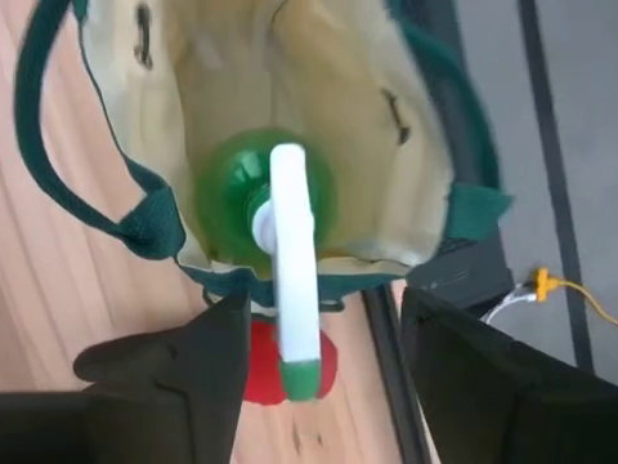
I need to know which of the surface at 474,177 and the surface at 21,338 is farther from the camera.
Answer:
The surface at 21,338
please estimate depth for the surface at 552,108
Answer:
1.422 meters
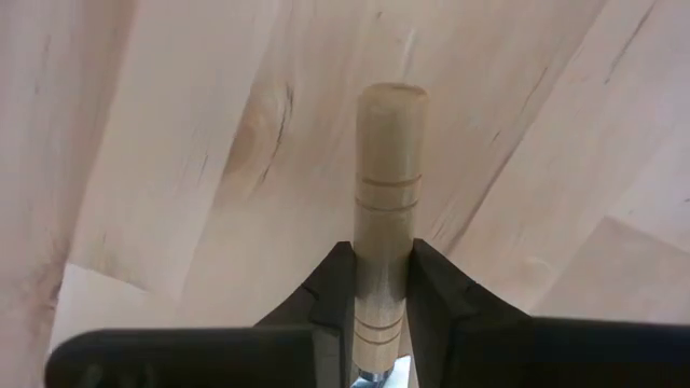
I need to know which of the surface at 372,313 and the surface at 33,179 is farther from the camera.
Answer:
The surface at 33,179
please estimate depth for the surface at 256,308
Answer:
0.144 meters
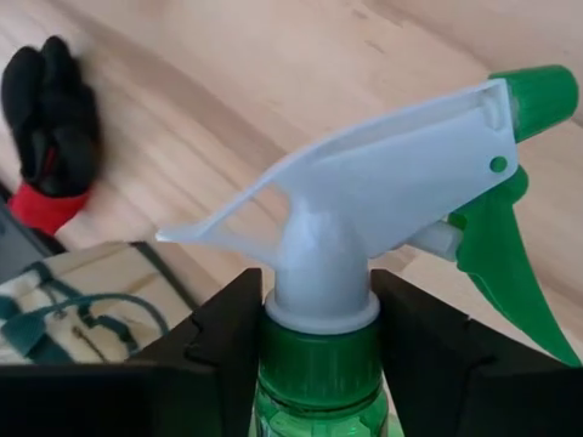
I need to know which of the surface at 435,205 and the surface at 159,333 is farther from the camera.
Answer:
The surface at 159,333
please estimate depth for the surface at 305,416
Answer:
0.083 meters
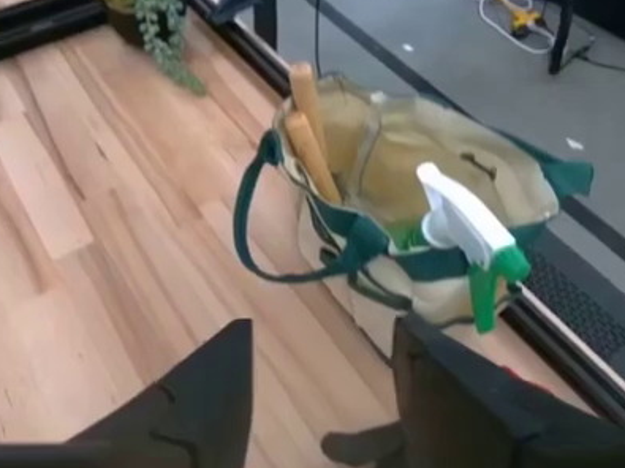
I need to know which of the surface at 488,75 and the surface at 413,226 is farther from the camera.
Answer:
The surface at 488,75
please estimate depth for the surface at 312,451
Answer:
0.365 meters
